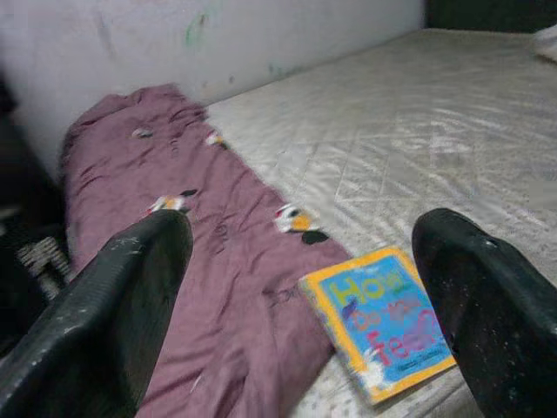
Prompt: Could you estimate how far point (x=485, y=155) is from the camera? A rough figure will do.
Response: roughly 75 cm

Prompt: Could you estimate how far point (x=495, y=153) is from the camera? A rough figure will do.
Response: roughly 74 cm

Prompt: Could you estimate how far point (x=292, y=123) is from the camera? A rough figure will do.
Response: roughly 110 cm

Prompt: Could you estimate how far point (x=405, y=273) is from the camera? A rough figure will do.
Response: roughly 50 cm

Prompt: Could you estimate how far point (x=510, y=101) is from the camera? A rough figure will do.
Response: roughly 93 cm

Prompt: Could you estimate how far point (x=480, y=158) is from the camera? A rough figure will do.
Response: roughly 74 cm

